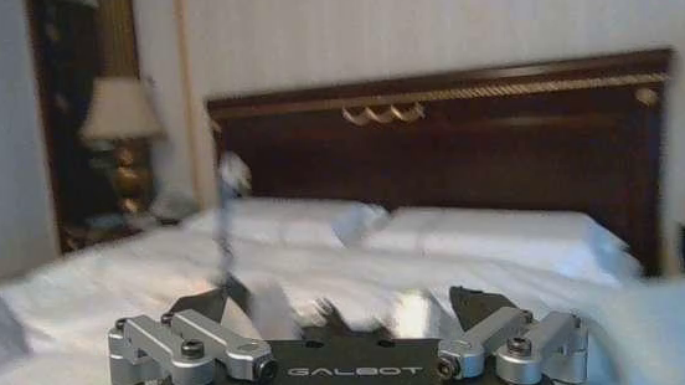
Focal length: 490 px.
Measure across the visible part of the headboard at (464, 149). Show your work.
Actual size ≈ 186.4 cm
Edges: (215, 135), (659, 161)
Size in the image = √((659 − 215)² + (161 − 135)²) = 445 px
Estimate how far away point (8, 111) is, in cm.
331.8
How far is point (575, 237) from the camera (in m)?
1.367
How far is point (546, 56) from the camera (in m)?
1.696
